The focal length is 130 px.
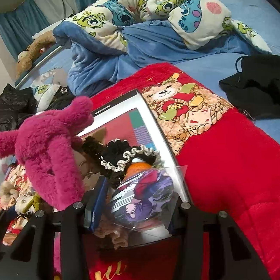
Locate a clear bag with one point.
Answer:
(145,198)

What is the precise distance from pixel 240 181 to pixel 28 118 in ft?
0.89

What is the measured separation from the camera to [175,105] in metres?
0.27

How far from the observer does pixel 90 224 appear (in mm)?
61

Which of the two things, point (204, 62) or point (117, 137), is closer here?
point (117, 137)

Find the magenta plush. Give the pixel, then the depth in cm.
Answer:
[48, 150], 11.5 cm

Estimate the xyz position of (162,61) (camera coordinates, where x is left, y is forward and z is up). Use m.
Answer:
(-0.118, 0.558, 0.380)

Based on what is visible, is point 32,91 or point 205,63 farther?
point 32,91

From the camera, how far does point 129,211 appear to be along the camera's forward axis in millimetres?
82

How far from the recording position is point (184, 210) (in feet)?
0.24

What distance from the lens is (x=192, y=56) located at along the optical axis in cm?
53.1

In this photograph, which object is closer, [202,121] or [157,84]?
[202,121]

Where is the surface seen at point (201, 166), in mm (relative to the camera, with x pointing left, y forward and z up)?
(-78, 153, -32)

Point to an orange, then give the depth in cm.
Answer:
(139,167), 13.7 cm

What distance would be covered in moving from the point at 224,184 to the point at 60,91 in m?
1.33

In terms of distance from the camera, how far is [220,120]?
18.2 centimetres

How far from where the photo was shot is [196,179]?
5.67 inches

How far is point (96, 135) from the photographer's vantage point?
0.30 metres

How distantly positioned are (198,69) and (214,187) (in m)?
0.44

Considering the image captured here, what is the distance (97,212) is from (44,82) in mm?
1425
